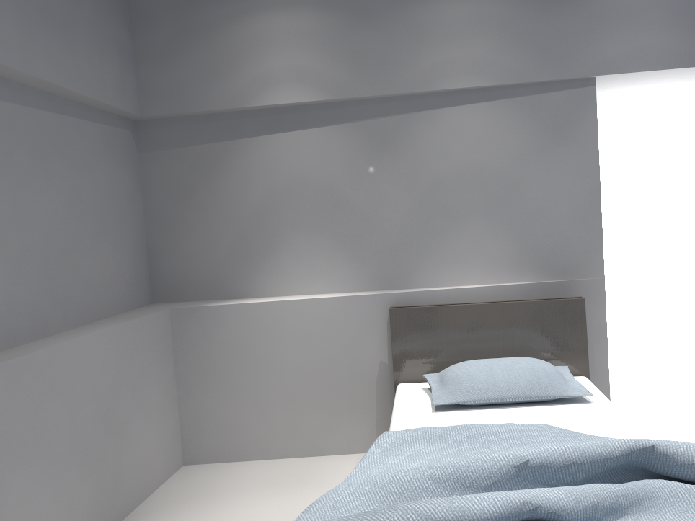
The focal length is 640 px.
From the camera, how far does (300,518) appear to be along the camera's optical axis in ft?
6.09

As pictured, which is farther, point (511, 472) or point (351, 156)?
point (351, 156)

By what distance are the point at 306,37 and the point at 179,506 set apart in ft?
8.36

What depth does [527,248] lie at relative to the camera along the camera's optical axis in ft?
11.8

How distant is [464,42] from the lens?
3.50 m

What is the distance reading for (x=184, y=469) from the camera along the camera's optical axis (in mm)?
3564

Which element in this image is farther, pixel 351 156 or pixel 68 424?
pixel 351 156

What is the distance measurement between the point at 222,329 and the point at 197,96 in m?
1.33

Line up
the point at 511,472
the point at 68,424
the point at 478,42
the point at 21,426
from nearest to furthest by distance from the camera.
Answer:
1. the point at 511,472
2. the point at 21,426
3. the point at 68,424
4. the point at 478,42

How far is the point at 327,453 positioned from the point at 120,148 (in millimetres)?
2081

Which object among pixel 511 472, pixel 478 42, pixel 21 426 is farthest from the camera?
pixel 478 42

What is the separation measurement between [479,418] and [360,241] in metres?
1.32

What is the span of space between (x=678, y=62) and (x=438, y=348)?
1991mm

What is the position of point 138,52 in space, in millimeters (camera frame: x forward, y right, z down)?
(3662, -1193, -1191)

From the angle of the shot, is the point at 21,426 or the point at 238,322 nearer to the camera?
the point at 21,426

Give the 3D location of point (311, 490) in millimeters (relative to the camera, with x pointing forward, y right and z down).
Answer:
(3162, -180, 1138)

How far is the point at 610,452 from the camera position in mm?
1887

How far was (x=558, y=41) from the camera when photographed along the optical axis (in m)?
3.45

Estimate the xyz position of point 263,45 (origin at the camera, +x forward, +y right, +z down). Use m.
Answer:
(3.60, -0.47, -1.21)

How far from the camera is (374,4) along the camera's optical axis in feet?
11.6

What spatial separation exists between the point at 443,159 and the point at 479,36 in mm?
688

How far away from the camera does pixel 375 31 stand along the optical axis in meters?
3.54

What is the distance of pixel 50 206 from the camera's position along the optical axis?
2896 millimetres
